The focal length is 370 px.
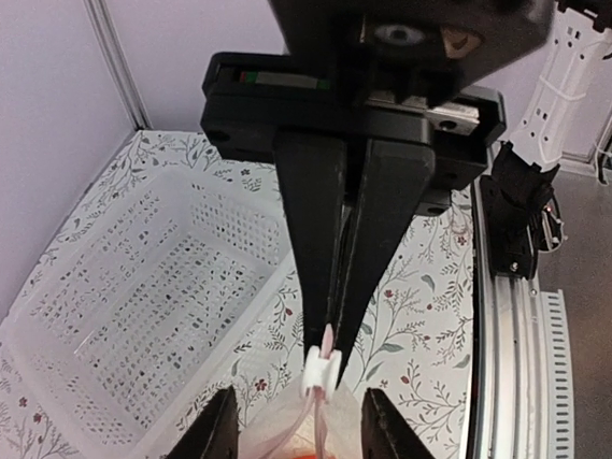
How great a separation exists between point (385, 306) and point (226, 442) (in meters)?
0.400

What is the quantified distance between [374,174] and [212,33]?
64.3 cm

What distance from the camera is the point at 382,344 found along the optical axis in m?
0.425

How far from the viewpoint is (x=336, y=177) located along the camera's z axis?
101mm

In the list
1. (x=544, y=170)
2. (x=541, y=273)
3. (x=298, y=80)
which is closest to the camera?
(x=298, y=80)

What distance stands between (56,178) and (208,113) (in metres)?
0.657

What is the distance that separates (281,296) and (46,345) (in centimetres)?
32.9

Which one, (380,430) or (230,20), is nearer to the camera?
(380,430)

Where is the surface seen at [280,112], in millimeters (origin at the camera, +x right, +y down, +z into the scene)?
(-7, -33, 100)

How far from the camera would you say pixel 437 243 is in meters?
0.512

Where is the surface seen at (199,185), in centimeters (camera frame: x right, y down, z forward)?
(-14.4, -5.9, 48.0)

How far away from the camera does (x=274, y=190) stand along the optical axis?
603 millimetres

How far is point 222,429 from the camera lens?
74 millimetres

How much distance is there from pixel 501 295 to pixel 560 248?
149 millimetres

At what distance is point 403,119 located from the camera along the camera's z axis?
10.0 cm

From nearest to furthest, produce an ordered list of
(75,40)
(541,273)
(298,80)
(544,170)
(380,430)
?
(380,430) < (298,80) < (544,170) < (541,273) < (75,40)

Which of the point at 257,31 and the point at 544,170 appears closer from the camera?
the point at 544,170

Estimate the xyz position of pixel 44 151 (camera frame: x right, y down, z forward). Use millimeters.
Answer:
(-479, -141, 544)

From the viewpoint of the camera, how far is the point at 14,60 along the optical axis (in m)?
0.431

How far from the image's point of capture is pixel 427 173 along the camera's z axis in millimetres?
99

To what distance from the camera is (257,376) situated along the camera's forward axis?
16.14 inches

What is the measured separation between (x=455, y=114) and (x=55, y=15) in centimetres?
72.8

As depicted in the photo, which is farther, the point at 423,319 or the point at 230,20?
the point at 230,20
